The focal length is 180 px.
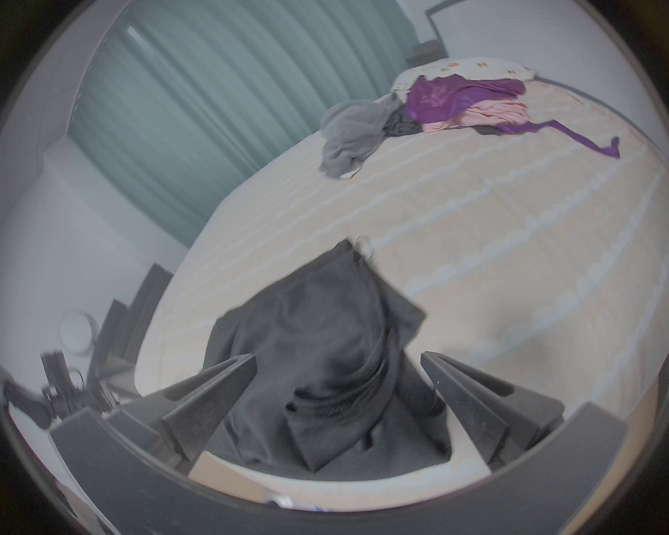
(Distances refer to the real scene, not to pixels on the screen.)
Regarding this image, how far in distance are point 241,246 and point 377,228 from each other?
36.4 centimetres

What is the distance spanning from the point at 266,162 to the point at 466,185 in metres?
1.63

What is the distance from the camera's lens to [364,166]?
0.34 m

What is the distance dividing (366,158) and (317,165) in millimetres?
192

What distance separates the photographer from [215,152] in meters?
1.24

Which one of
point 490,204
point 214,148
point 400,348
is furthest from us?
point 214,148

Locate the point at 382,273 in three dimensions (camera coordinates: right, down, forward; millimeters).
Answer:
(51, 6, 186)

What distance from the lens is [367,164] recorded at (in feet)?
1.14

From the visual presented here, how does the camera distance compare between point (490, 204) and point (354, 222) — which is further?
point (354, 222)

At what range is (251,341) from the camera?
0.20 meters

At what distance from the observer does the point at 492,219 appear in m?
0.15

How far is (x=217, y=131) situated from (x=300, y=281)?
1726 mm

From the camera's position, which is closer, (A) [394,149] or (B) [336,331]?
(B) [336,331]

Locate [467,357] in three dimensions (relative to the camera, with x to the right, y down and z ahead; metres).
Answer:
(0.098, 0.065, 0.105)

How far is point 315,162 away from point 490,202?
518 mm

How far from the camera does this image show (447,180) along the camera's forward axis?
0.21m

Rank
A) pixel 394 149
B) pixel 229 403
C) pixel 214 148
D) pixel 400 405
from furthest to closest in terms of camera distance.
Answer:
1. pixel 214 148
2. pixel 394 149
3. pixel 400 405
4. pixel 229 403

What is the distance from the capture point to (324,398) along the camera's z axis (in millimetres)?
122

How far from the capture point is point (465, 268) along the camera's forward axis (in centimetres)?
14.2

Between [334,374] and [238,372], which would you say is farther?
[334,374]

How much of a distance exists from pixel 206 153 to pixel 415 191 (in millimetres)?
1857

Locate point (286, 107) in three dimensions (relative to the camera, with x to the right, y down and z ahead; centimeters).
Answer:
(-35.8, -121.2, 105.7)

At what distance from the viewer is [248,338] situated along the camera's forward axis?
8.24 inches
